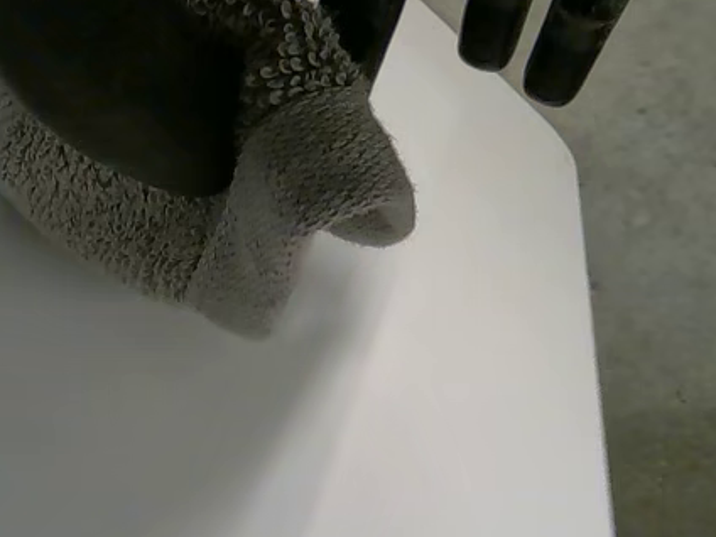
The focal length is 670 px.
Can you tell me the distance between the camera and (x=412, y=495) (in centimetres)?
23.3

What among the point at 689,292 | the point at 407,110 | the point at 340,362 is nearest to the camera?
the point at 340,362

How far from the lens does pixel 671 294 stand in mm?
743

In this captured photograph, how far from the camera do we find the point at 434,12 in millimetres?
646

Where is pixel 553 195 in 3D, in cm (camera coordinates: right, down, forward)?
(14.7, -5.6, 52.2)

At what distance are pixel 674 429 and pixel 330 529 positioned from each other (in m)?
0.75

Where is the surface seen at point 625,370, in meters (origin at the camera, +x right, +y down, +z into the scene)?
(0.309, 0.118, 0.811)

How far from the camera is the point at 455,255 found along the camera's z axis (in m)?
0.34

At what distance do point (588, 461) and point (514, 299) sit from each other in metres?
0.09

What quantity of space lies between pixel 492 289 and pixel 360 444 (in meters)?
0.15

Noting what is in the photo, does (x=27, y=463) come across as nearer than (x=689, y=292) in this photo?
Yes

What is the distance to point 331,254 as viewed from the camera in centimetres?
26.5

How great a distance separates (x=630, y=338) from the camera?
78.5 cm

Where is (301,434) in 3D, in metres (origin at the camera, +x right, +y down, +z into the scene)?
(-0.018, 0.052, 0.209)

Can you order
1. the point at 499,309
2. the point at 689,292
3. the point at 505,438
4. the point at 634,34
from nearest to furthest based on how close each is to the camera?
1. the point at 505,438
2. the point at 499,309
3. the point at 634,34
4. the point at 689,292

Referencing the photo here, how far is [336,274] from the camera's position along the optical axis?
260 millimetres

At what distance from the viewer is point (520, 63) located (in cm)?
65.5

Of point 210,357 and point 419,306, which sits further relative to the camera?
point 419,306

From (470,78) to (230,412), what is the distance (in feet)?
1.47

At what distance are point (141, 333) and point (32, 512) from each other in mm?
55

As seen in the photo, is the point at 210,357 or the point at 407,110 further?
the point at 407,110

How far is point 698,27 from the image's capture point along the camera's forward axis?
0.61 m

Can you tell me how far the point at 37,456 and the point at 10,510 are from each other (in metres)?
0.01
